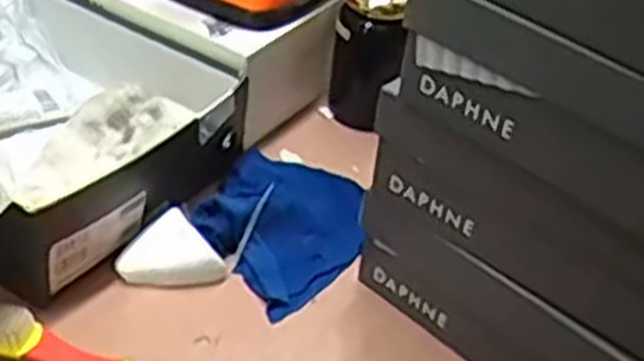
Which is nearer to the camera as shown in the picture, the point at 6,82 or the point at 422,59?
the point at 422,59

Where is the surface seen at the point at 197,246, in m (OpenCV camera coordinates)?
(-0.098, 0.052, 0.771)

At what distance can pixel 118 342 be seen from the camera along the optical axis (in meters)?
0.727

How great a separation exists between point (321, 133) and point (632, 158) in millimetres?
440

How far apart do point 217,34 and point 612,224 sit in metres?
0.418

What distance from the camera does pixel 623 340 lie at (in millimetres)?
635

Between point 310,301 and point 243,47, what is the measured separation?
0.784 feet

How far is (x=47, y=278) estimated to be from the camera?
73.0 cm

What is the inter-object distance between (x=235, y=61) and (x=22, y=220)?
9.75 inches

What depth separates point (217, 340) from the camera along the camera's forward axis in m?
0.739

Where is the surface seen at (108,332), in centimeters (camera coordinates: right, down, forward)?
(-16.1, 11.5, 73.3)

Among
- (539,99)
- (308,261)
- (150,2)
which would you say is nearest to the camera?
(539,99)

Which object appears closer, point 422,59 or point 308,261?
point 422,59

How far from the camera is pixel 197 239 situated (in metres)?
0.775

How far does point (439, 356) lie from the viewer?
29.48 inches

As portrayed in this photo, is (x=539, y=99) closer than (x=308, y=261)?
Yes

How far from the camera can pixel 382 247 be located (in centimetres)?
75.5

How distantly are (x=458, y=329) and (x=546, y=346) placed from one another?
81mm

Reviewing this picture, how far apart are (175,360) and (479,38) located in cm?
32.4

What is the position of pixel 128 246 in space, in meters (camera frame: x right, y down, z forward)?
(-0.156, 0.053, 0.784)

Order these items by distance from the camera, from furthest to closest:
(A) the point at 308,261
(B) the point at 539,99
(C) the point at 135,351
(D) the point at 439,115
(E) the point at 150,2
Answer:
(E) the point at 150,2, (A) the point at 308,261, (C) the point at 135,351, (D) the point at 439,115, (B) the point at 539,99

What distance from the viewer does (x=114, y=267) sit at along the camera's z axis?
0.772 metres

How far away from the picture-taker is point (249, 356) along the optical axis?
0.732m
